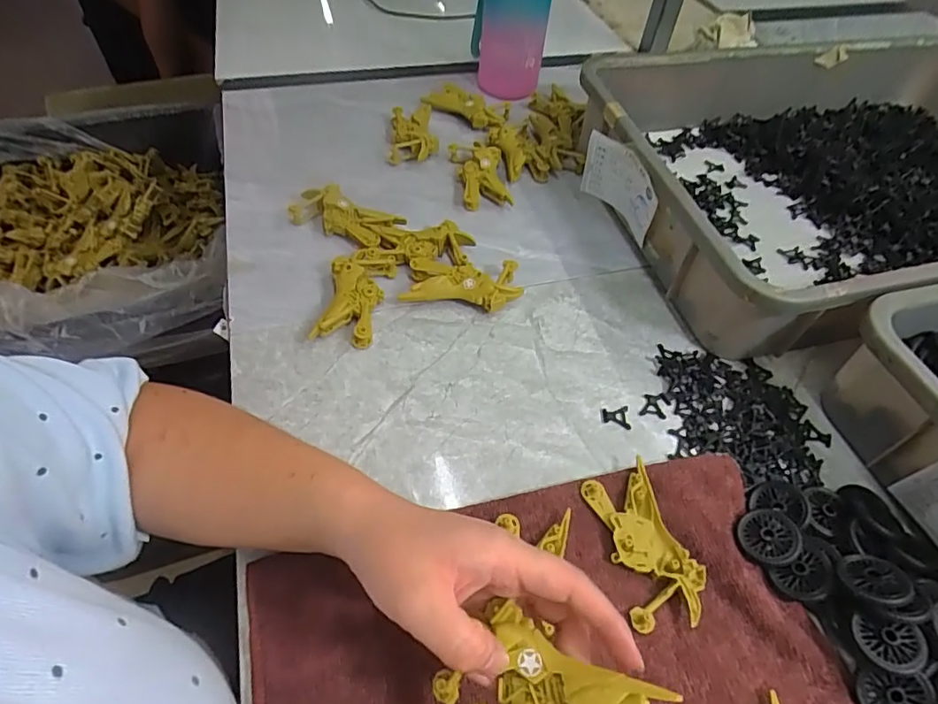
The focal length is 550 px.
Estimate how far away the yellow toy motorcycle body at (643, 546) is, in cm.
35.8
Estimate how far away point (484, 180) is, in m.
0.580
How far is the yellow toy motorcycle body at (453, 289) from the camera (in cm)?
48.7
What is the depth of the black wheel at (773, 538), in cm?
36.3
